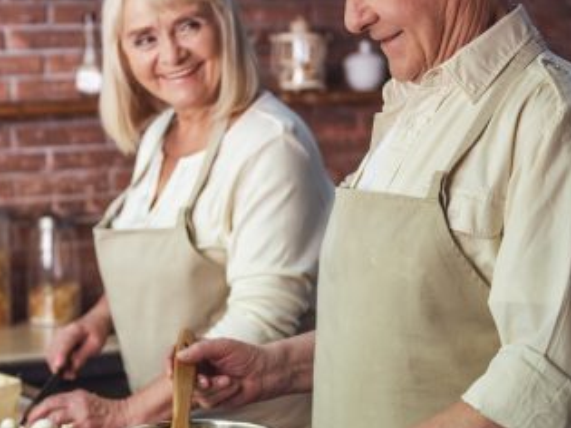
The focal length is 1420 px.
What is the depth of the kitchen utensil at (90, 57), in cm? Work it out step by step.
Edges: (88, 13), (88, 95)
Physical size ≈ 24.3 cm
Size in pixels = 95 - 13 = 82 px
Distance = focal length * physical size / size in pixels = 1420 * 24.3 / 82 = 420.8 cm
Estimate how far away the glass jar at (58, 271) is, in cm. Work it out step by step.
Edges: (54, 215), (54, 328)
Physical size ≈ 32.5 cm
Size in pixels = 328 - 215 = 113 px
Distance = focal length * physical size / size in pixels = 1420 * 32.5 / 113 = 408.4 cm
